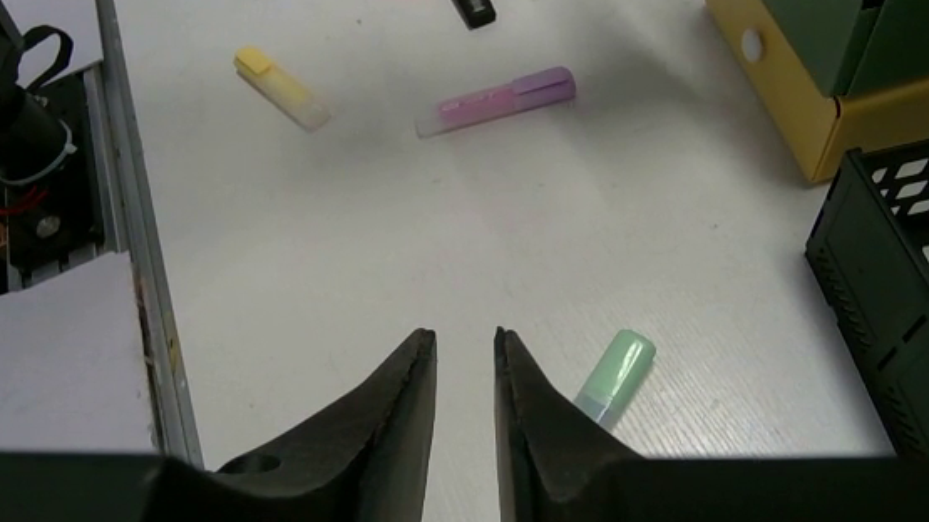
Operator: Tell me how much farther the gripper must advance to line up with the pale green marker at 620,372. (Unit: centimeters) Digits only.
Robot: 10.1
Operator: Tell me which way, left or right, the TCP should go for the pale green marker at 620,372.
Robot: right
